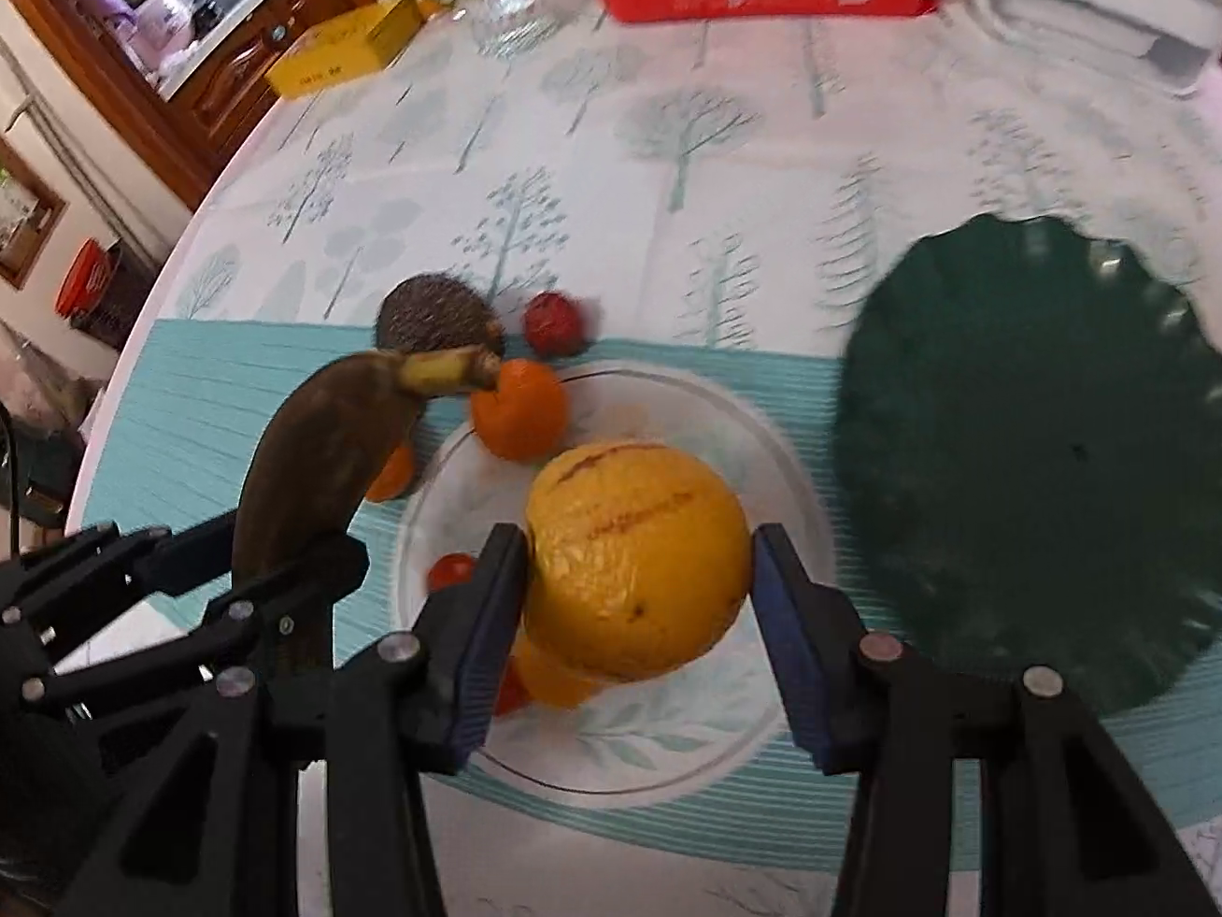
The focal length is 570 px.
Prompt: Moving sideways, through which edge could the empty dark green scalloped plate at <1047, 484> leave the frame after the shorter trip: left or right?
Response: right

Prompt: If a curtain were drawn across the photo starting from the left edge, would the empty dark green scalloped plate at <1047, 484> be hidden before the centre is?
Response: no

